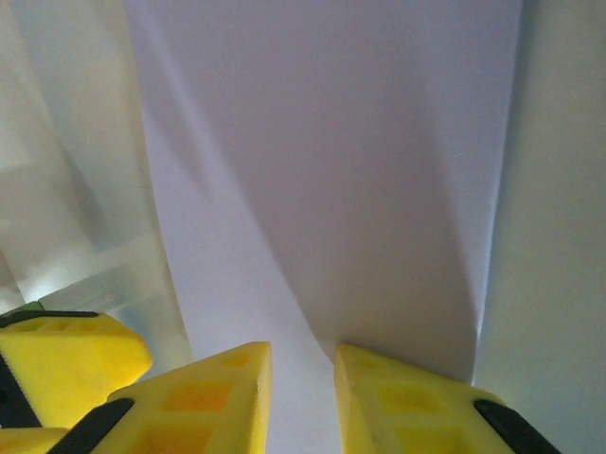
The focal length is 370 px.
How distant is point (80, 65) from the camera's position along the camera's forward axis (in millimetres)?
134

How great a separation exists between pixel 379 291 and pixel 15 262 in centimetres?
52.1

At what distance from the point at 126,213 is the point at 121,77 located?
2.30 inches

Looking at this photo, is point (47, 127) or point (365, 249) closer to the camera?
point (365, 249)

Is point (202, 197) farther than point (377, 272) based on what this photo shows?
Yes

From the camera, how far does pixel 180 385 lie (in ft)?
0.230

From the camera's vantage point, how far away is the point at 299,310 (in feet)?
0.318

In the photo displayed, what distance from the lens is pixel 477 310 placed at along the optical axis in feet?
0.210

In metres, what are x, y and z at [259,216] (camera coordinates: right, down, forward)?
(-0.010, -0.003, 0.095)

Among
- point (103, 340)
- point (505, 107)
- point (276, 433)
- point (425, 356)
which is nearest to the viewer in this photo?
point (505, 107)

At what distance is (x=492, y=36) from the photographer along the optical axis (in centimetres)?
4.9

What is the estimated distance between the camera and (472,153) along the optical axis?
5.6cm

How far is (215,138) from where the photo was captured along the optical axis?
0.096 metres

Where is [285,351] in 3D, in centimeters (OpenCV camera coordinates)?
(-0.5, 3.6, 10.9)

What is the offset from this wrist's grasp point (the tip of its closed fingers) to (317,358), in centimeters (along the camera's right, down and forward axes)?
(0.3, 0.2, 0.6)

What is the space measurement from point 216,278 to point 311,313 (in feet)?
0.136

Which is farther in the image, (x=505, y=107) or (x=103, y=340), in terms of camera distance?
(x=103, y=340)

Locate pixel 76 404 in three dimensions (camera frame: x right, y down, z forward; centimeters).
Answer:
(-9.8, 7.7, 16.0)

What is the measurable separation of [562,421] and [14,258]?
547 millimetres

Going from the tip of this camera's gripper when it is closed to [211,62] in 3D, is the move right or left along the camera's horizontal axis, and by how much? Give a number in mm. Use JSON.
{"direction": "left", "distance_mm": 22}

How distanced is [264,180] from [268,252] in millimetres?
20

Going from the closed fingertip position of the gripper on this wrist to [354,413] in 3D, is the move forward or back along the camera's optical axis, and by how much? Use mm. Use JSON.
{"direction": "back", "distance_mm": 25}

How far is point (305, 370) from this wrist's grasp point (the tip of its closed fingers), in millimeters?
14

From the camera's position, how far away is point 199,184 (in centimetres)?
10.9

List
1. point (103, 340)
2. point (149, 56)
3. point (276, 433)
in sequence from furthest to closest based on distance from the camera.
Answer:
point (103, 340) → point (276, 433) → point (149, 56)

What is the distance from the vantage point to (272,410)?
0.416 feet

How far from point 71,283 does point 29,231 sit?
0.261 feet
